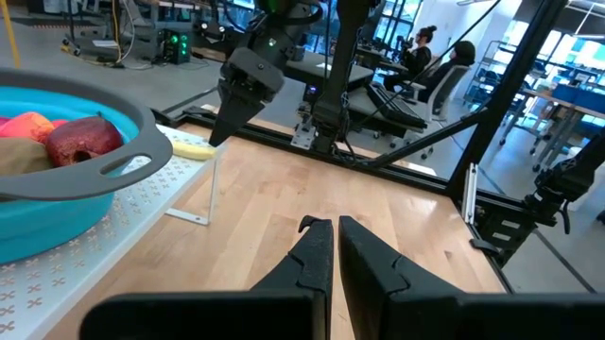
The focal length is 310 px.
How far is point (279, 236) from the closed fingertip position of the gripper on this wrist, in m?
0.39

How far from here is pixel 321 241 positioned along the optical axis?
8.5cm

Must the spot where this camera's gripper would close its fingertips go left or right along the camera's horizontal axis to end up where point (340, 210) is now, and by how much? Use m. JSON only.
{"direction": "right", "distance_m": 0.061}

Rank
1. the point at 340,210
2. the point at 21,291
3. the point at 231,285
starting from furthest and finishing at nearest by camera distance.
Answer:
the point at 340,210, the point at 231,285, the point at 21,291

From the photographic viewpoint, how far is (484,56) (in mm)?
4469

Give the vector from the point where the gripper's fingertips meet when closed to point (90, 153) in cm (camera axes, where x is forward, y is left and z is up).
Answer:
(8.3, 14.6, 3.2)

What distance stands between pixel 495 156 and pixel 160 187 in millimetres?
4312

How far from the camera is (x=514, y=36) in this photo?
429.2 centimetres

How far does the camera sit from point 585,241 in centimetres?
271.2

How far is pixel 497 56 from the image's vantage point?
4.41 metres

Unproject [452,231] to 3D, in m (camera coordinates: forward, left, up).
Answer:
(0.643, -0.311, -0.124)

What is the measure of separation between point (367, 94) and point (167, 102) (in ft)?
8.57

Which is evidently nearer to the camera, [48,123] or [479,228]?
[48,123]

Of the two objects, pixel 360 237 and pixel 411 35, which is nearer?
pixel 360 237

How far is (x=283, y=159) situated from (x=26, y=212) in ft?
1.94

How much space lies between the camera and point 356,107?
112.9 centimetres

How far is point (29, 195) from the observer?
0.444 feet

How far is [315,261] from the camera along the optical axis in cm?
7.2

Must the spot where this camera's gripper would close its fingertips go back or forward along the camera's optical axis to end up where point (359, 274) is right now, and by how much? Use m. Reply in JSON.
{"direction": "back", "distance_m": 0.032}

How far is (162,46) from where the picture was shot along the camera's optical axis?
4.58 meters

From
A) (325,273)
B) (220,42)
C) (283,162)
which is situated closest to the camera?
(325,273)

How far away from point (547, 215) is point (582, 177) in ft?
0.41

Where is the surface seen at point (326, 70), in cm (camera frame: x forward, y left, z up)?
(70.3, -5.0, 23.7)

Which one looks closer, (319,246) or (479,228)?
(319,246)

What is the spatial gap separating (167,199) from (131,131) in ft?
0.23

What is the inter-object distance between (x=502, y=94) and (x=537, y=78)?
191.72 inches

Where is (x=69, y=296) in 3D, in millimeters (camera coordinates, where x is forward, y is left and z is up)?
(183, 143, -74)
